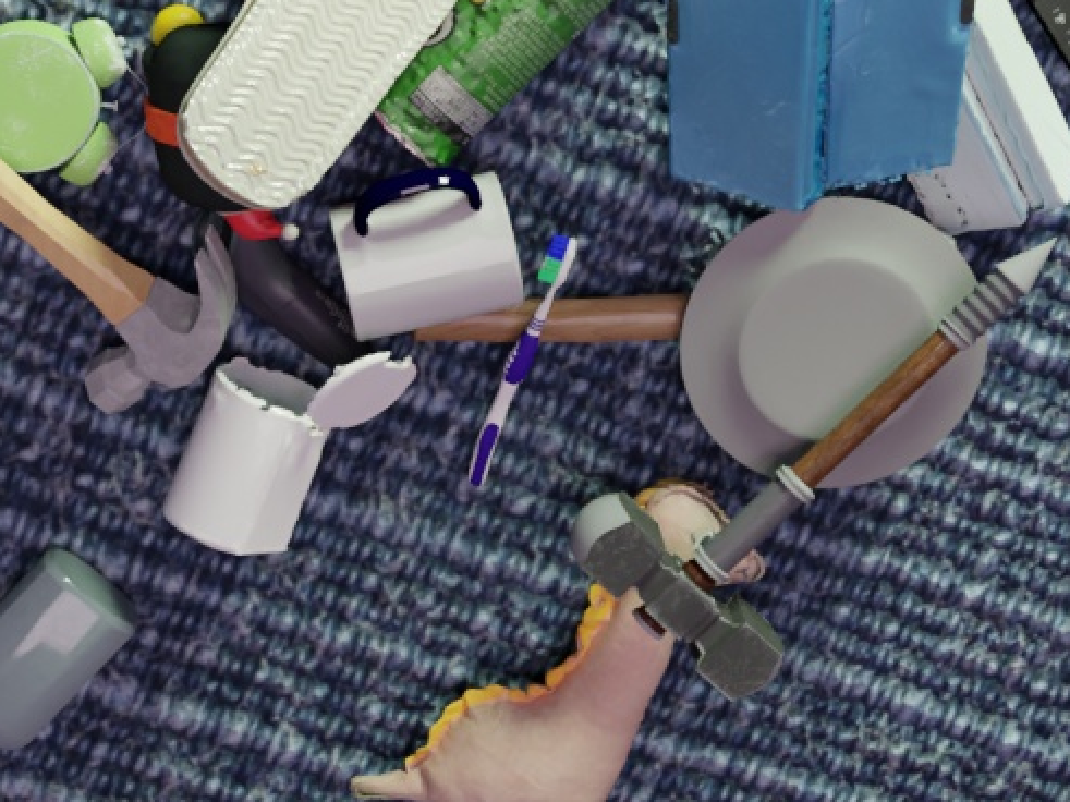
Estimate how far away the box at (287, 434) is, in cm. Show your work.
Endpoints: (386, 352), (231, 555)
Real size ≈ 14.7 cm
Size in pixels = √((386 - 231)² + (555 - 352)²) = 255 px
Focal length ≈ 2000 px
Distance = focal length · real size / size in pixels = 2000 · 14.7 / 255 = 115.3 cm
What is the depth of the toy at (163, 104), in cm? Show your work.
Endpoints: (172, 5), (241, 237)
Real size ≈ 13.3 cm
Size in pixels = √((241 - 172)² + (237 - 5)²) = 242 px
Distance = focal length · real size / size in pixels = 2000 · 13.3 / 242 = 109.9 cm
